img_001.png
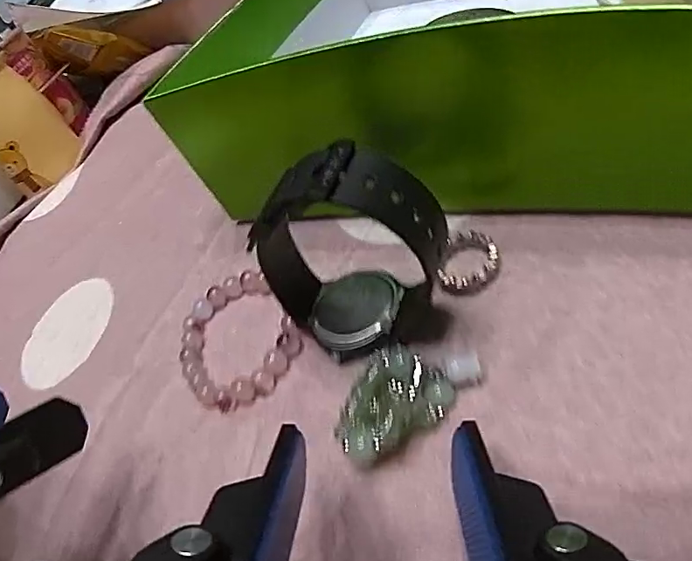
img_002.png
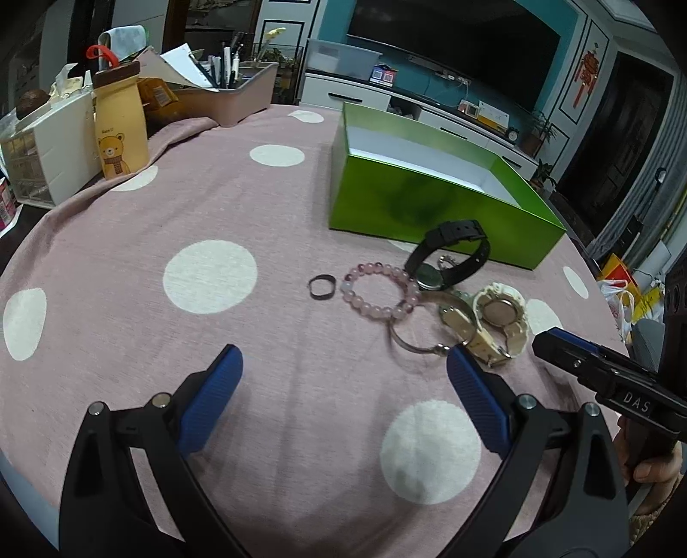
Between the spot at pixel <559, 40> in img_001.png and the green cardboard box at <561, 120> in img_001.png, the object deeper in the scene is the green cardboard box at <561, 120> in img_001.png.
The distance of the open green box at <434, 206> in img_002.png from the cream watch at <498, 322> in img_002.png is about 4.5 inches.
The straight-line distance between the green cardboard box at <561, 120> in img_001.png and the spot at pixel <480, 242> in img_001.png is 2.0 inches.
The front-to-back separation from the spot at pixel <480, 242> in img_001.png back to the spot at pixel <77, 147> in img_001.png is 9.6 inches.
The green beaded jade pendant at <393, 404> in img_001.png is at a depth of 5.5 inches.
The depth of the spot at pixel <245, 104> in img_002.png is 14.4 inches.
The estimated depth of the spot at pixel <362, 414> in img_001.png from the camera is 5.6 inches.
